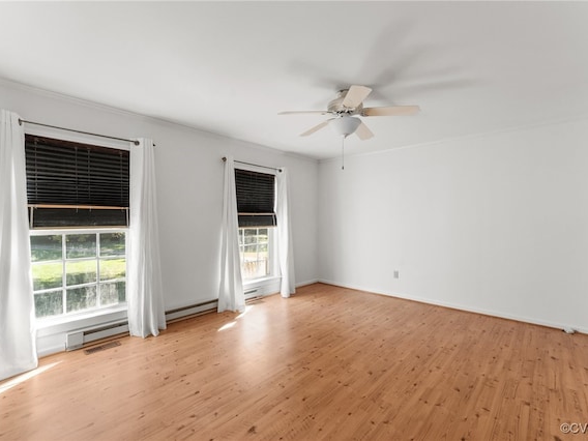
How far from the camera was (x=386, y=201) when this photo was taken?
4988 millimetres

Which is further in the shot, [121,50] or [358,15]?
[121,50]

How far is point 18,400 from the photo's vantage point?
83.2 inches

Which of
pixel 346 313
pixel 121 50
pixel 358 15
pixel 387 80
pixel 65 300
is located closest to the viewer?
pixel 358 15

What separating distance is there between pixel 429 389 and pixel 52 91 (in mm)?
4334

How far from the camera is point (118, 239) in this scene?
3.34m

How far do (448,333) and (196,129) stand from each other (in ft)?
13.7

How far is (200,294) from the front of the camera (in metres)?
3.96

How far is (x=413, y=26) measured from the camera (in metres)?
1.78

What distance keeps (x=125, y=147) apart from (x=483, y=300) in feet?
16.8

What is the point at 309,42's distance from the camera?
1954mm

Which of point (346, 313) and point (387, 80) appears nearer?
point (387, 80)

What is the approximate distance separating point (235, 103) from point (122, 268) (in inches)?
92.9

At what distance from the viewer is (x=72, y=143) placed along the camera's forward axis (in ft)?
9.50

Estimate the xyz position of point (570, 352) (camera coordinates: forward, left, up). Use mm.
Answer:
(2884, -2837, -1352)

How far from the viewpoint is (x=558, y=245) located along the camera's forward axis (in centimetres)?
349

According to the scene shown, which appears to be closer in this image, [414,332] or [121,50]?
[121,50]

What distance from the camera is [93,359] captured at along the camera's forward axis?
2.70 m

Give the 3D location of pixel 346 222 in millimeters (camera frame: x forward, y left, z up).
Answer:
(5527, -1027, -31)

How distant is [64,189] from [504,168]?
5293mm

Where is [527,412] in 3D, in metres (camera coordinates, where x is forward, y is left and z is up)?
(2.00, -1.65, -1.36)

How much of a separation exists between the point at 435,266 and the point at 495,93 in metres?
2.63

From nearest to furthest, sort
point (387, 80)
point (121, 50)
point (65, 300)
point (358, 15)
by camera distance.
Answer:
point (358, 15), point (121, 50), point (387, 80), point (65, 300)
